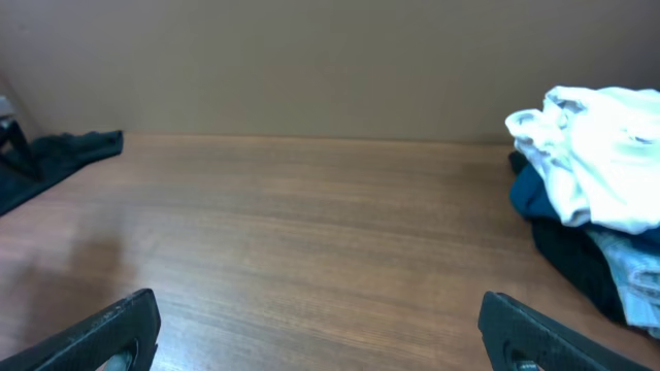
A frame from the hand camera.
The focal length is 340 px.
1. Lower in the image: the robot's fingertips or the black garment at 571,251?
the robot's fingertips
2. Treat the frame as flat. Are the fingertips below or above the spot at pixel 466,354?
above
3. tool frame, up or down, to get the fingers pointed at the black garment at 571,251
down
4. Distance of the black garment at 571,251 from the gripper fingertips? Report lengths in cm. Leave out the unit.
33.4
